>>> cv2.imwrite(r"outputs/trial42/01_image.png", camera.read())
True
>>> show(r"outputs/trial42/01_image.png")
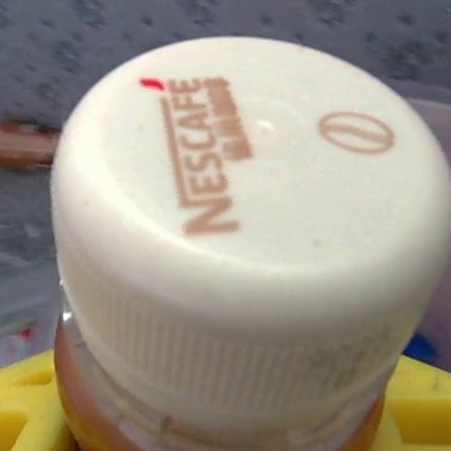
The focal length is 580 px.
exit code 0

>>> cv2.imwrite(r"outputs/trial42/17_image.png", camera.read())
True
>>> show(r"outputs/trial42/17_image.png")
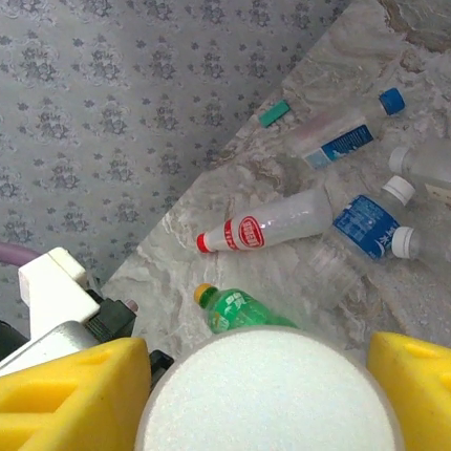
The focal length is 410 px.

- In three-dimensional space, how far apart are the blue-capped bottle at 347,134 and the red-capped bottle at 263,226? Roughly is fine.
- The distance is about 16cm.
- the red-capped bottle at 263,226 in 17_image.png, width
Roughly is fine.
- Just about 5cm.
